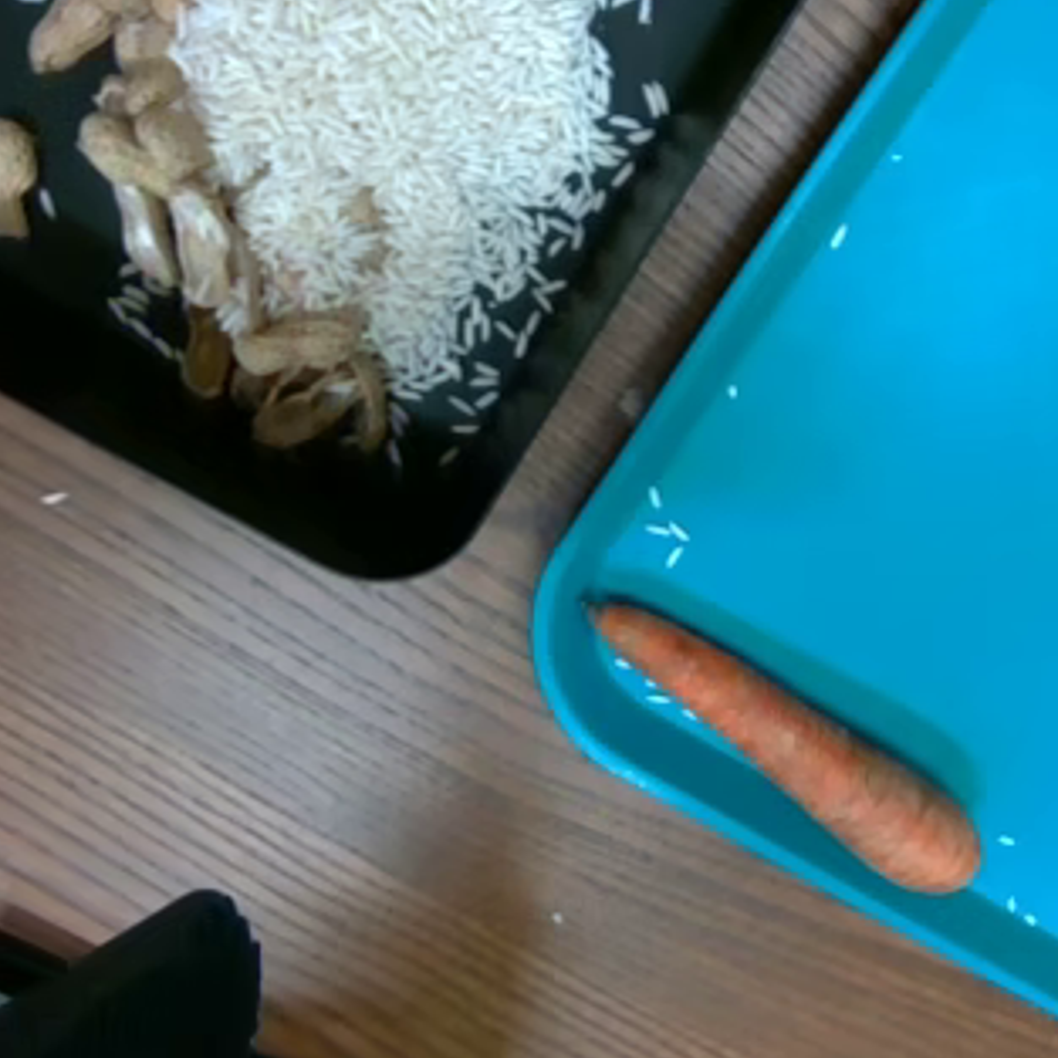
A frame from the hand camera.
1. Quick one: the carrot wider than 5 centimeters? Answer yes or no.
No.
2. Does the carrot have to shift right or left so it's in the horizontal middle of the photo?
left
